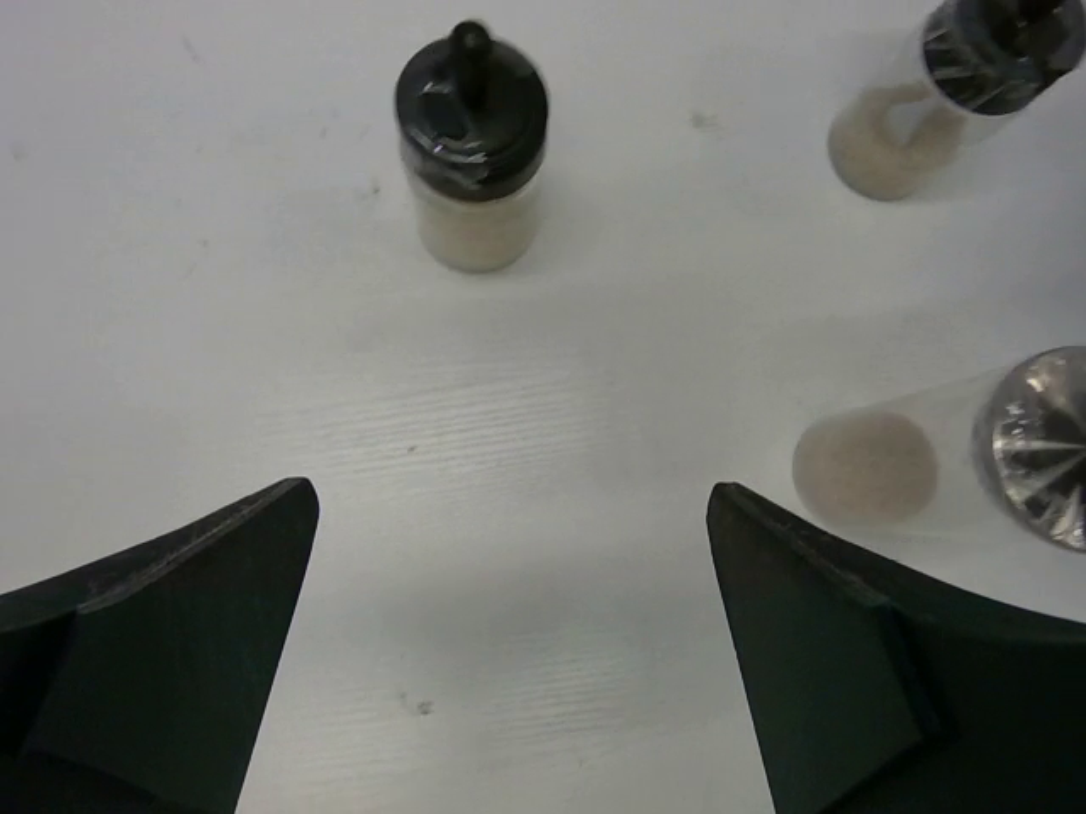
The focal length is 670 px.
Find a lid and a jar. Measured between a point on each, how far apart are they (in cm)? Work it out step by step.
Lid: at (469, 92), depth: about 24.5 cm
Jar: at (981, 58), depth: about 28.0 cm
Difference in the image plane: about 21.7 cm
Depth difference = 28.0 - 24.5 = 3.5 cm
Total distance = sqrt(difference in the image plane^2 + depth difference^2) = sqrt(21.7^2 + 3.5^2) = 22.0 cm
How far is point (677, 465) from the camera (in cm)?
35.2
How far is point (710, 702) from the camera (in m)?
0.335
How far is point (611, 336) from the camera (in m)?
0.359
